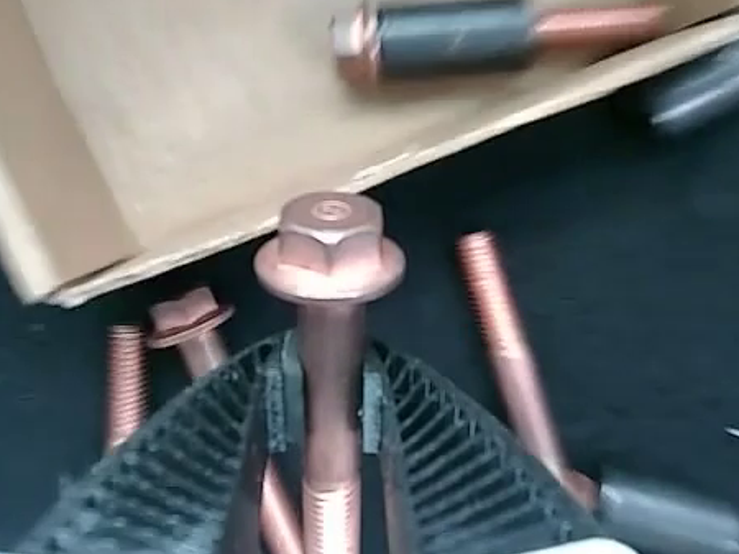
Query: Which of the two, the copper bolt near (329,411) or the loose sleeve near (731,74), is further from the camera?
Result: loose sleeve
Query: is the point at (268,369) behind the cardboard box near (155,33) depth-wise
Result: no
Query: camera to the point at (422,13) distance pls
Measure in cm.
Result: 18.0
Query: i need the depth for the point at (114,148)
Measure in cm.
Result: 20.1
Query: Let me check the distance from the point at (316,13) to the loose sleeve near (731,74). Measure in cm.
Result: 10.5
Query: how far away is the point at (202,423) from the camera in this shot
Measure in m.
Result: 0.107
